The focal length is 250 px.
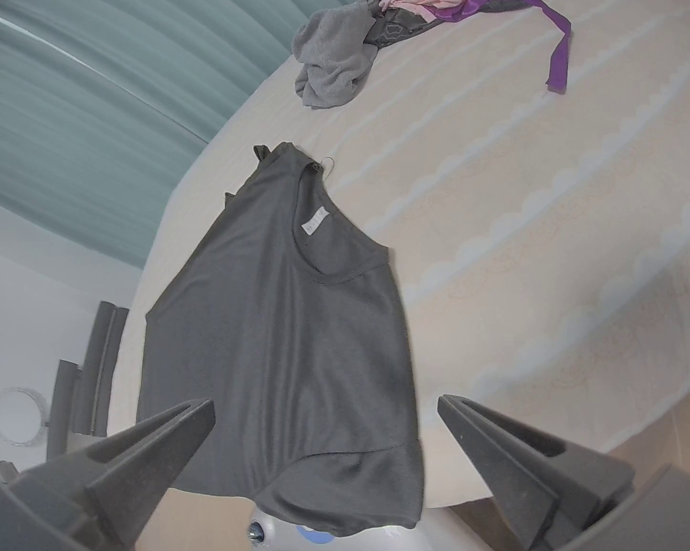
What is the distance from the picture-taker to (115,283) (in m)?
1.835

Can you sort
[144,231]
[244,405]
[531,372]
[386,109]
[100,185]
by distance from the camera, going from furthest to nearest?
[144,231]
[100,185]
[386,109]
[244,405]
[531,372]

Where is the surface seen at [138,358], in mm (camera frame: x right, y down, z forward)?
(-575, 233, 529)

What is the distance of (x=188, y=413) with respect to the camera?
0.225 feet

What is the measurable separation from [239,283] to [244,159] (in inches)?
15.18

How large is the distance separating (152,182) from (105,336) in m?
1.410

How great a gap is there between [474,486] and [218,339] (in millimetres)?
312

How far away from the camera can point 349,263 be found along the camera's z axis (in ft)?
0.702

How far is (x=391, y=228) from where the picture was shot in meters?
0.207

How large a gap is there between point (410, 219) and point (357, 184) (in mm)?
85

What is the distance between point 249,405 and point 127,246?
2.609 m

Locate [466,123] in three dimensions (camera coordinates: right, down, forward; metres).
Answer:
(0.116, -0.141, 0.198)

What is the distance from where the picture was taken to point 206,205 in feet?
1.905

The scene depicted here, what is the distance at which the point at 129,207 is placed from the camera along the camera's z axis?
60.83 inches

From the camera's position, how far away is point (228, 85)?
114.4 centimetres

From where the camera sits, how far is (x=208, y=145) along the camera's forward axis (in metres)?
1.100

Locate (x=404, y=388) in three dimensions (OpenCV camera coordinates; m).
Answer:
(0.039, 0.071, 0.146)

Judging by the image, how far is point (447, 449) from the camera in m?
0.121

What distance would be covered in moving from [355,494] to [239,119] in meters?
1.152

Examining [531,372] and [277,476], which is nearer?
[531,372]

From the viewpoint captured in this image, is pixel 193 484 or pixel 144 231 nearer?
pixel 193 484

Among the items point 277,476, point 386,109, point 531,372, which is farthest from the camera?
point 386,109
